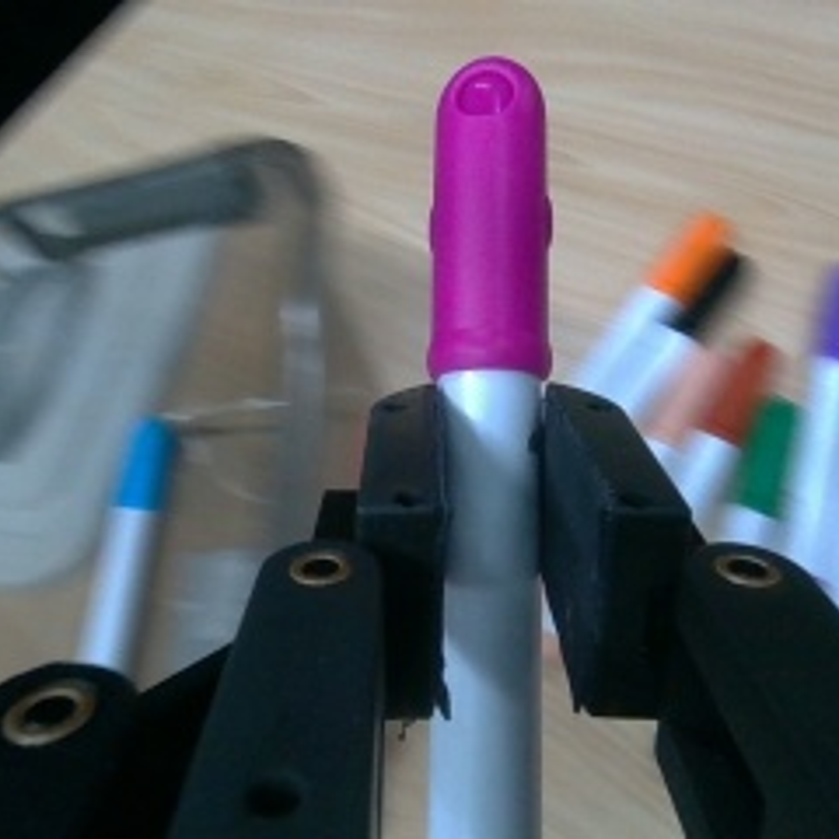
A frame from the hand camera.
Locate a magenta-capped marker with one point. (487, 225)
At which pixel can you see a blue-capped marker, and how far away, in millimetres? (134, 526), 334mm
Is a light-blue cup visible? no
